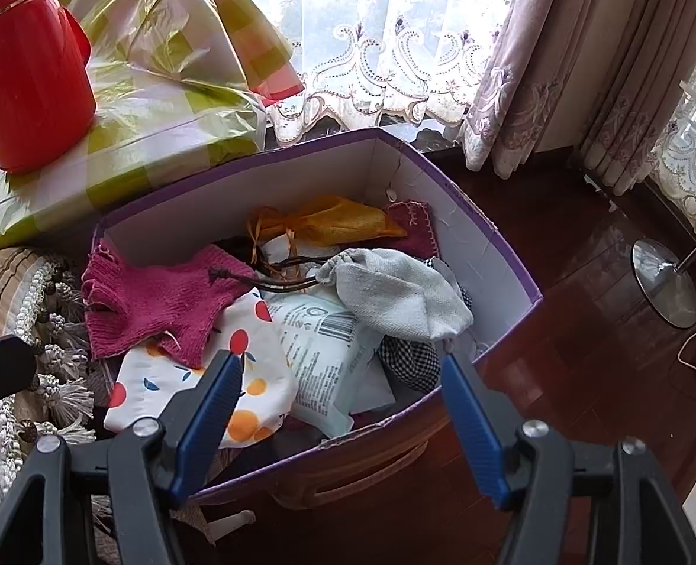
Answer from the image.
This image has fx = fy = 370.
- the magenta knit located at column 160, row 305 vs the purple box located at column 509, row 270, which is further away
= purple box
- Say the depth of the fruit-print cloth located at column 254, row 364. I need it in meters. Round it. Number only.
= 0.23
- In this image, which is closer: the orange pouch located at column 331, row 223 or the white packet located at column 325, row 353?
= white packet
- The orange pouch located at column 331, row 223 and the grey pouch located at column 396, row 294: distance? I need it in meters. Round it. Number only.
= 0.14
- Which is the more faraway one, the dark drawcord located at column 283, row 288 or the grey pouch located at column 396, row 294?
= dark drawcord
